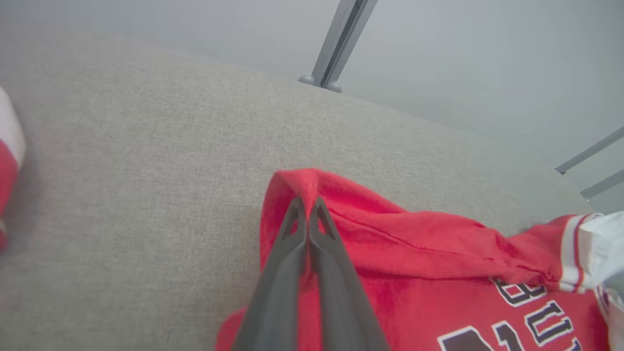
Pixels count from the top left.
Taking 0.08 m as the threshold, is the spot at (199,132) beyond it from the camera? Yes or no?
Yes.
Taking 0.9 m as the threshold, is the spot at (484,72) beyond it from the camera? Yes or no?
No.
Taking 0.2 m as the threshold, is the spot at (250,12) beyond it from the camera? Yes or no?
Yes.
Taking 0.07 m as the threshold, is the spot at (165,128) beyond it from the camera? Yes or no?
Yes.
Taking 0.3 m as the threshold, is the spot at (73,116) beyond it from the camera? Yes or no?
No.
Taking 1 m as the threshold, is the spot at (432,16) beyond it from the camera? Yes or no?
No.
